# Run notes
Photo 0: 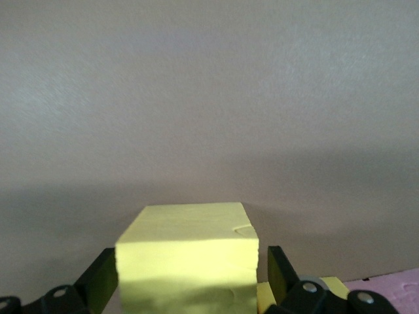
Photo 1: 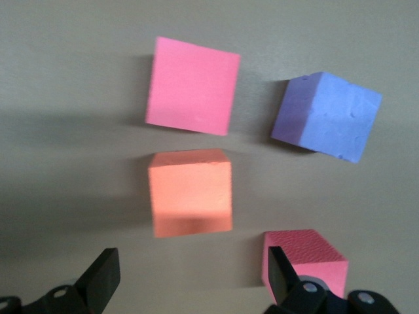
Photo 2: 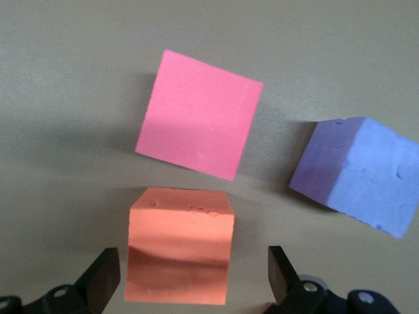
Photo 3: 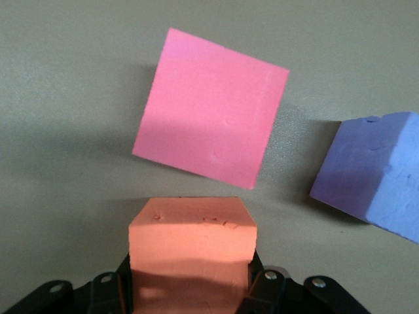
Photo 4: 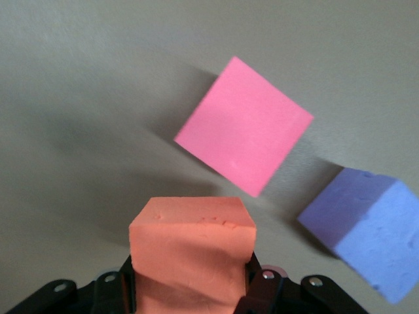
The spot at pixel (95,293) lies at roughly 10.2 cm from the camera.
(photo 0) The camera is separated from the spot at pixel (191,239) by 11.3 cm.
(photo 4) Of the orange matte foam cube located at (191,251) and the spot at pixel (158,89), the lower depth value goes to the orange matte foam cube located at (191,251).
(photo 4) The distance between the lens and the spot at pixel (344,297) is 9.6 cm.
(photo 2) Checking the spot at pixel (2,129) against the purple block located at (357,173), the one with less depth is the purple block located at (357,173).
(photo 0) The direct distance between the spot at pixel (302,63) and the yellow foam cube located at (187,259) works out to 13.6 cm.
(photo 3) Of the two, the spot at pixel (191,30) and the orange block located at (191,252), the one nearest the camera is the orange block located at (191,252).
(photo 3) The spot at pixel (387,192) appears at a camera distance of 12.6 cm.
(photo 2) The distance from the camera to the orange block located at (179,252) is 14.7 cm.
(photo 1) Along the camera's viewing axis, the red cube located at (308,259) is 23.6 cm out.
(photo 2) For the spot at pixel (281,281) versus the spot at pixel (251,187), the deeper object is the spot at pixel (251,187).
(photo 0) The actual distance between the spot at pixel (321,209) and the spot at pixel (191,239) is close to 10.1 cm.
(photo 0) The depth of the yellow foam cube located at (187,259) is 11.1 cm.
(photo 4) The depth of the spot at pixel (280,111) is 14.6 cm.
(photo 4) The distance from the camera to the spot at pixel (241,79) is 14.4 cm.
